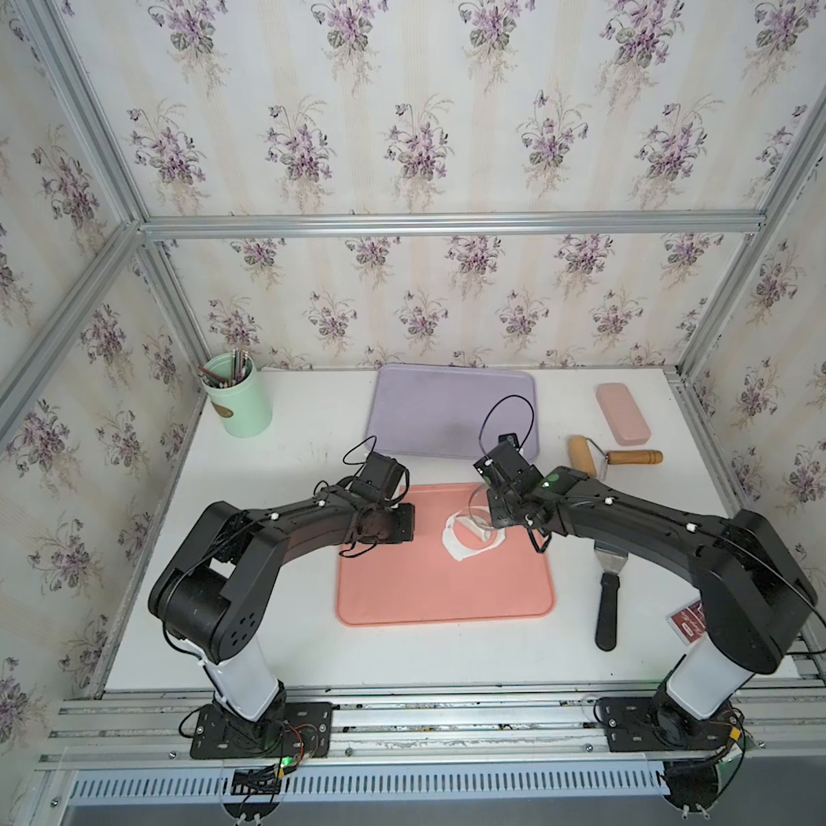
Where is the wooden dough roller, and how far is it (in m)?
(614, 456), 1.040 m
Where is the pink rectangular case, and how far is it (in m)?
(627, 422), 1.108 m
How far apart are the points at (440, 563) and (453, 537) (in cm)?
5.6
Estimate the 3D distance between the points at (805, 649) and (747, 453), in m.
0.387
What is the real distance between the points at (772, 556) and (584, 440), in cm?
60.4
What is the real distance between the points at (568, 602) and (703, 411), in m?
0.641
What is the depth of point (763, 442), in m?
1.030
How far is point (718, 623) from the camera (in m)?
0.476
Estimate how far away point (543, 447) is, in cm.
107.4
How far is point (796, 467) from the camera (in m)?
0.935
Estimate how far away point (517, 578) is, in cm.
89.5
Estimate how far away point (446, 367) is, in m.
1.250
